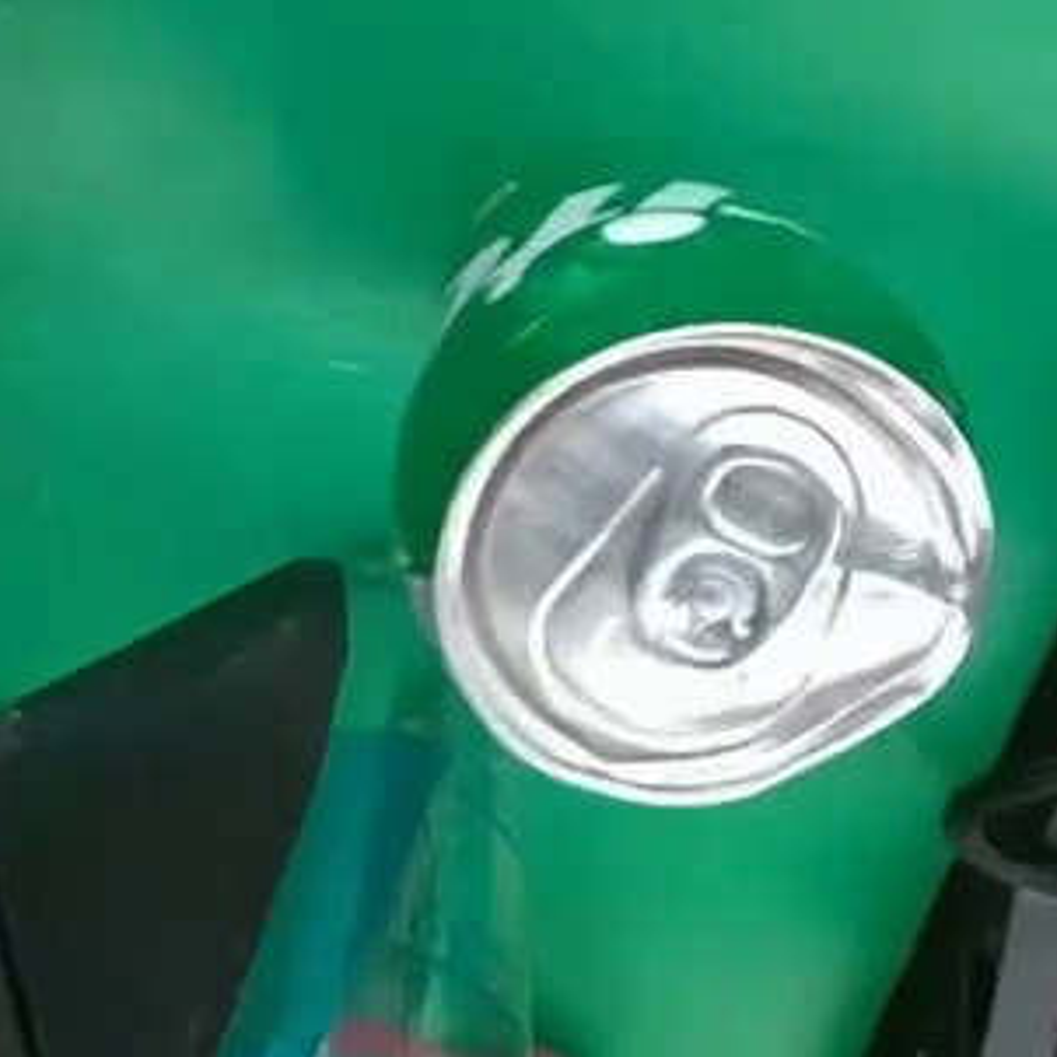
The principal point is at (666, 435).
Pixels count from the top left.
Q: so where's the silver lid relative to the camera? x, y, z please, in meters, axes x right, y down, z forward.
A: 0.007, 0.012, 0.114
